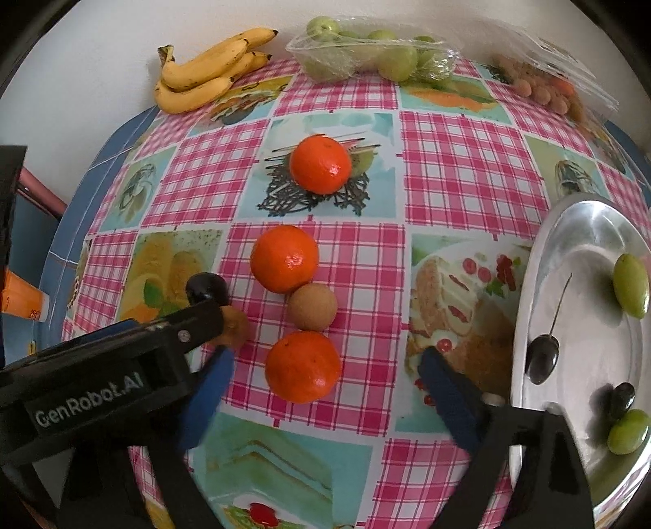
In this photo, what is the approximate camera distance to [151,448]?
4.9 centimetres

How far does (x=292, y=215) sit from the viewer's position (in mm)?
164

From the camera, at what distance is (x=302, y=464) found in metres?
0.11

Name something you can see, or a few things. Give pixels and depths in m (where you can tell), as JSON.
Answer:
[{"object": "checked tablecloth", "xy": [456, 171], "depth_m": 0.150}, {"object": "steel plate", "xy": [541, 261]}]

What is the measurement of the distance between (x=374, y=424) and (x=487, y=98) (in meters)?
0.31

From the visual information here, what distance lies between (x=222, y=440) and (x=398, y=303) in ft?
0.45

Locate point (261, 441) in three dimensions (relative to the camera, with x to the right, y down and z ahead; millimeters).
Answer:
(-36, 94, 119)

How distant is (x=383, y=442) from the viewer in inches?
4.28

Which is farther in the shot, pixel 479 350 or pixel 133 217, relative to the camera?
pixel 133 217

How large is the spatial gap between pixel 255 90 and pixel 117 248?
25.6 cm

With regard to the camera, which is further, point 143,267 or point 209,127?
point 209,127

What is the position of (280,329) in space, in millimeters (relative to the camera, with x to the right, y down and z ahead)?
(-25, 29, 141)

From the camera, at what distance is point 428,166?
0.16 metres

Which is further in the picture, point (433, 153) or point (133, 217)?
point (133, 217)

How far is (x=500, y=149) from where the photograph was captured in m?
0.15

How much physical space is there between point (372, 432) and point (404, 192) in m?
0.15

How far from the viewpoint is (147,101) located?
1.126 ft

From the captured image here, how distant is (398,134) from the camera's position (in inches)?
6.70
